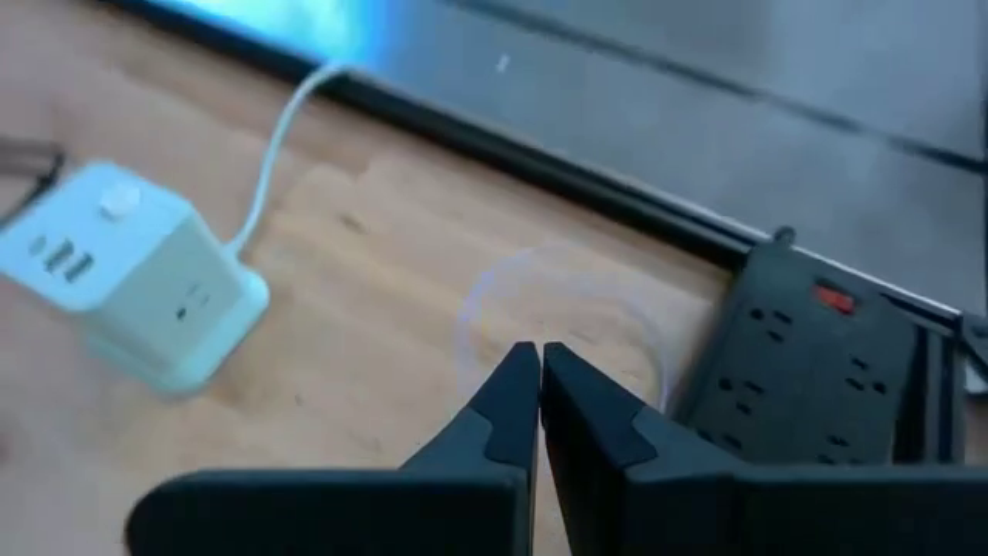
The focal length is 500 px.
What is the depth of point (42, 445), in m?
0.26
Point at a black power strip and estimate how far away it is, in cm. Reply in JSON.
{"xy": [817, 371], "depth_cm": 25.1}
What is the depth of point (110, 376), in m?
0.28
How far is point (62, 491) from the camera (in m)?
0.25
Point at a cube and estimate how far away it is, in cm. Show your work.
Pixel: (133, 286)
Edge pixels: (83, 331), (191, 203)
Size in pixels = √((191 − 83)² + (331 − 203)²) = 167 px
Actual size ≈ 7.1 cm
Distance from the camera = focal length × actual size / size in pixels = 500 × 7.1 / 167 = 21.3 cm
